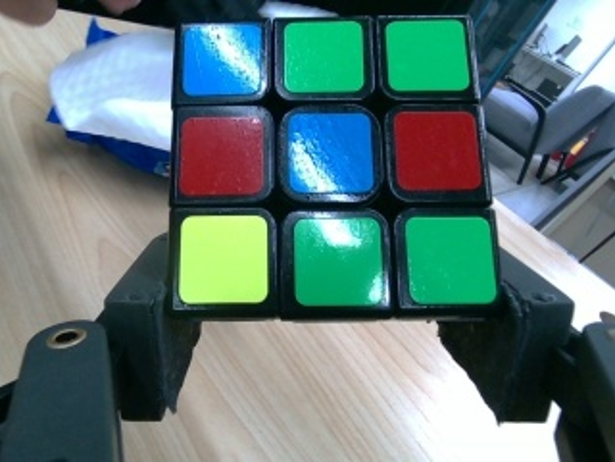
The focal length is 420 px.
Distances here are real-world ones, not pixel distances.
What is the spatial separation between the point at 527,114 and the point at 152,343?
331.5cm

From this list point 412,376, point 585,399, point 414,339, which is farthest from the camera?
point 414,339

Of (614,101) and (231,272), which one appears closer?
(231,272)

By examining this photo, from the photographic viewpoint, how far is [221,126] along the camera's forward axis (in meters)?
0.08

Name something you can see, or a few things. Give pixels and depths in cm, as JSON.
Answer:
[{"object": "scrambled puzzle cube", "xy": [329, 164], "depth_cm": 7.7}]

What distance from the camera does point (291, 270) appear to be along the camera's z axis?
0.241 feet

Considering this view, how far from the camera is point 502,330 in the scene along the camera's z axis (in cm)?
7.6

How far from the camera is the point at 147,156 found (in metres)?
0.24

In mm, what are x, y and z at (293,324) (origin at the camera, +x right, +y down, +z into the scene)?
(-8, 50, 225)

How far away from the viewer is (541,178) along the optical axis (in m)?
3.46

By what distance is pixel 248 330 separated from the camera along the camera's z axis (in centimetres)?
20.9

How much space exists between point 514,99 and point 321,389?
329.5 centimetres

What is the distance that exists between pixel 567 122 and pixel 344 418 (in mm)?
3508

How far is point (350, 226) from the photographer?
0.246 ft

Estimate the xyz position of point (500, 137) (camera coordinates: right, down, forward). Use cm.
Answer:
(136.5, -66.2, 303.7)

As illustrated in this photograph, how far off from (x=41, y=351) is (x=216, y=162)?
0.135 feet

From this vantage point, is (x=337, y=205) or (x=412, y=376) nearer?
(x=337, y=205)

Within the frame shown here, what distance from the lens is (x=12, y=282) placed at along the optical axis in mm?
172
